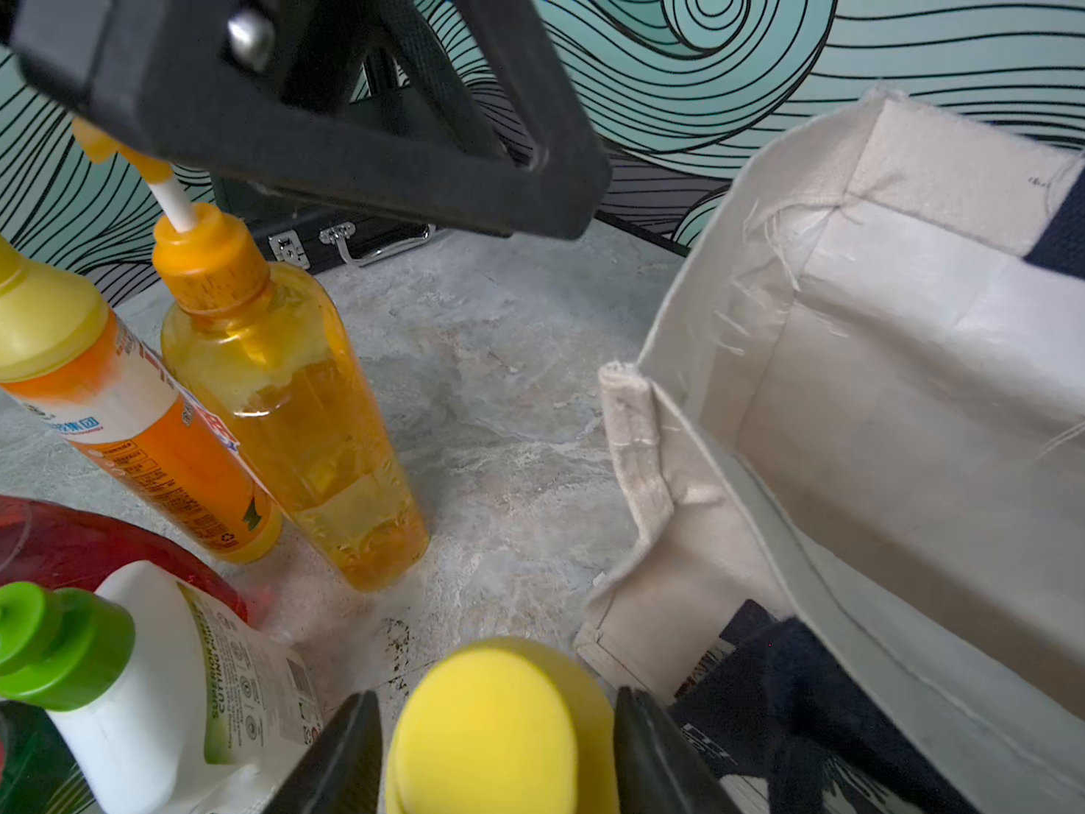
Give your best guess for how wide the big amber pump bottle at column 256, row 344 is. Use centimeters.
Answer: 5.8 cm
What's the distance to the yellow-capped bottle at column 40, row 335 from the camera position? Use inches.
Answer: 7.7 in
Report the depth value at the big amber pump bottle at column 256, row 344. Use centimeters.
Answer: 19.2 cm
